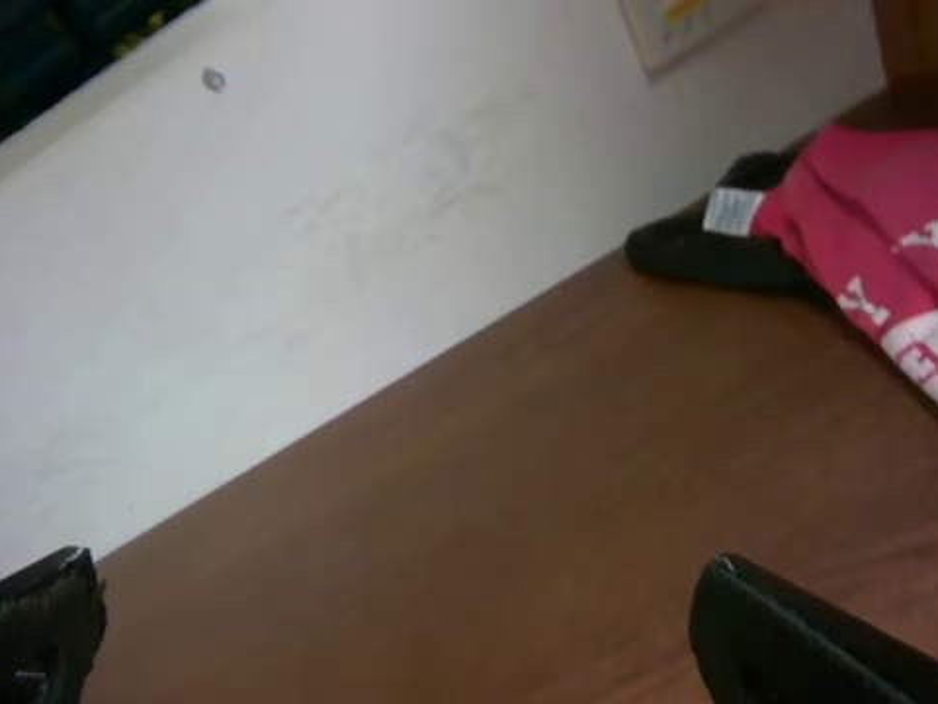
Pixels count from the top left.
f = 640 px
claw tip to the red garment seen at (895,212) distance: 0.447 m
